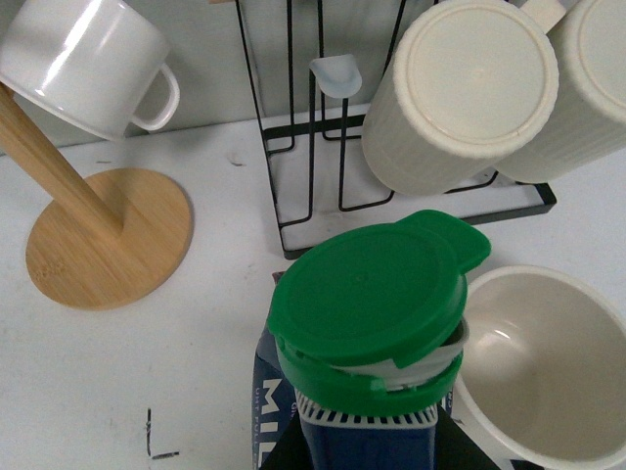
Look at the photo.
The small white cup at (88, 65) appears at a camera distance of 19 centimeters.
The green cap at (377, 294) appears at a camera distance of 6 centimeters.
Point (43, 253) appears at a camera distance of 29 centimeters.
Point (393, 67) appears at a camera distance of 17 centimeters.
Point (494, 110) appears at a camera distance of 17 centimeters.
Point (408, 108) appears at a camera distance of 17 centimeters.
